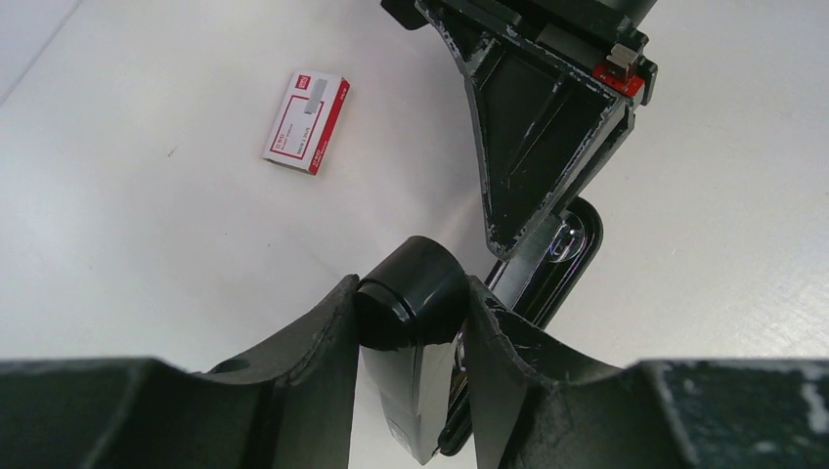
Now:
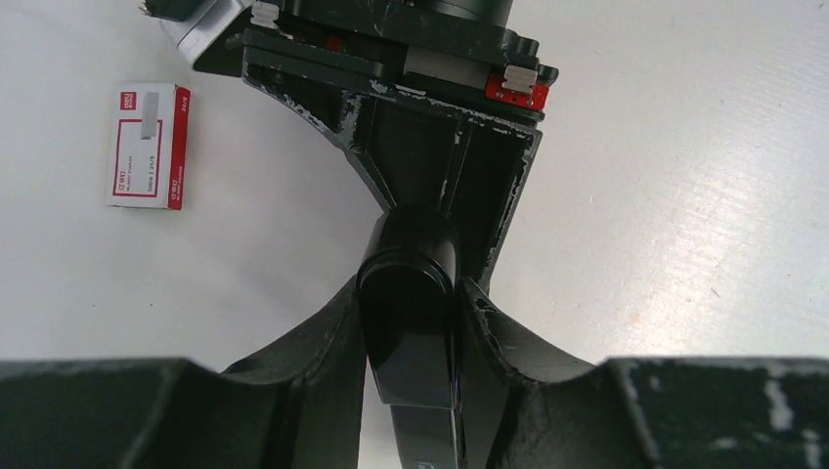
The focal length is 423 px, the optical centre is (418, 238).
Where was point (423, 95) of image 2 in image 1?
moved
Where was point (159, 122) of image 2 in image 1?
[321, 103]
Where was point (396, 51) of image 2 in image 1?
moved
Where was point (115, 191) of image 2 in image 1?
[272, 148]
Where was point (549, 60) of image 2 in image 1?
[662, 123]
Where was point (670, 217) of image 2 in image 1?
[749, 287]
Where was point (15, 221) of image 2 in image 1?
[191, 155]
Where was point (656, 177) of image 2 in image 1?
[742, 247]
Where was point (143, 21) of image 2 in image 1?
[330, 27]
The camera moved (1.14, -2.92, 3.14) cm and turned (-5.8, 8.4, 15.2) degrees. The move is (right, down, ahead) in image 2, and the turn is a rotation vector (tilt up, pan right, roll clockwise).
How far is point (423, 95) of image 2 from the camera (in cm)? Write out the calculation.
Match in image 1: it moved, so can't triangulate
Depth ≈ 12.8 cm
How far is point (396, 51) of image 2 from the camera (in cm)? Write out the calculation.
Match in image 1: it moved, so can't triangulate
Depth ≈ 12.8 cm
